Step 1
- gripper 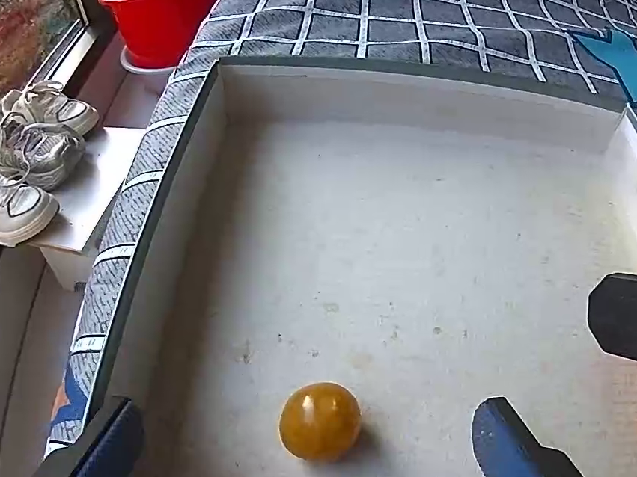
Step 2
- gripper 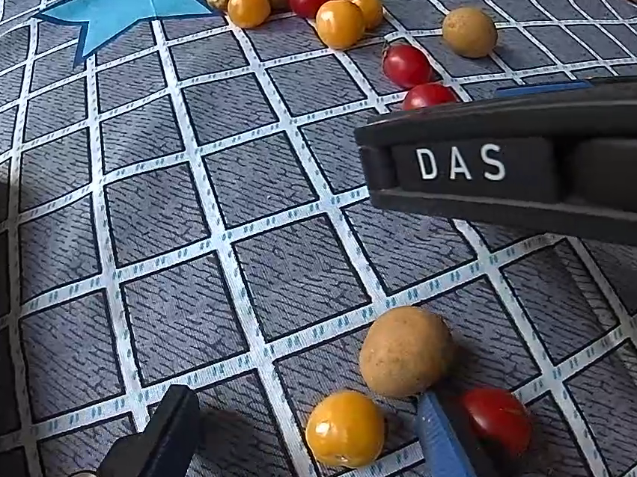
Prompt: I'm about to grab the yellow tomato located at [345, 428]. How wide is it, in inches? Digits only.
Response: 0.8

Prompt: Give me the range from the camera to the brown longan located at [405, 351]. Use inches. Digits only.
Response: 4.4

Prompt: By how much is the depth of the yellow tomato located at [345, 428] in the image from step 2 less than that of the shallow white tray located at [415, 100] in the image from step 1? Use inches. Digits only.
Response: 3.8

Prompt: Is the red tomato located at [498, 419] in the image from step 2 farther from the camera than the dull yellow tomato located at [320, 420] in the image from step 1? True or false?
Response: false

